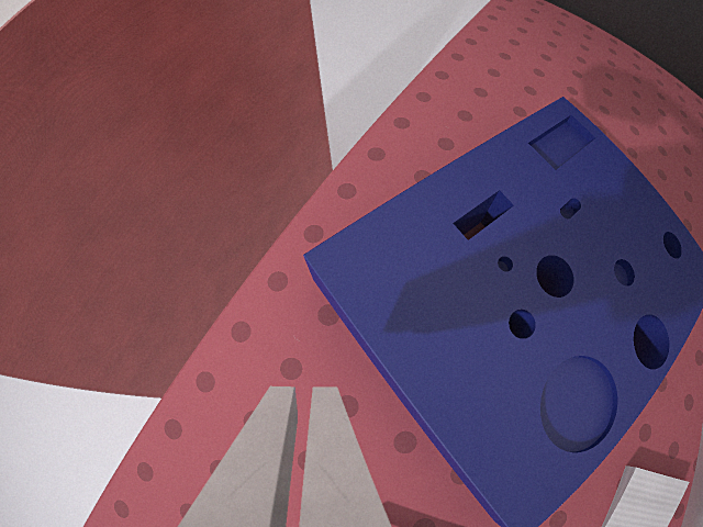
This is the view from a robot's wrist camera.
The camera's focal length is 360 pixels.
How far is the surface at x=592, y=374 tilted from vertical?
90 degrees

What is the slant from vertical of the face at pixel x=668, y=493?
80 degrees

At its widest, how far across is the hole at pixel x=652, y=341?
1 inch

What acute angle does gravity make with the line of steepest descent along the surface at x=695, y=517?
0 degrees

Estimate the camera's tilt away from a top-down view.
22 degrees

